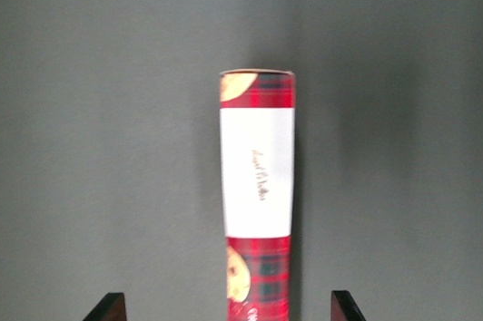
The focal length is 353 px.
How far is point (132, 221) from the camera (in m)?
0.290
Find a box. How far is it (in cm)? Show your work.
Location: (258, 229)
Edge pixels: (225, 231), (290, 231)
Size in pixels = 290 - 225 = 65 px
Physical size: about 3.8 cm
Distance from the camera = focal length * physical size / size in pixels = 353 * 3.8 / 65 = 20.6 cm
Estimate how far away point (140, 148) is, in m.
0.278
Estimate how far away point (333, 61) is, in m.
0.261
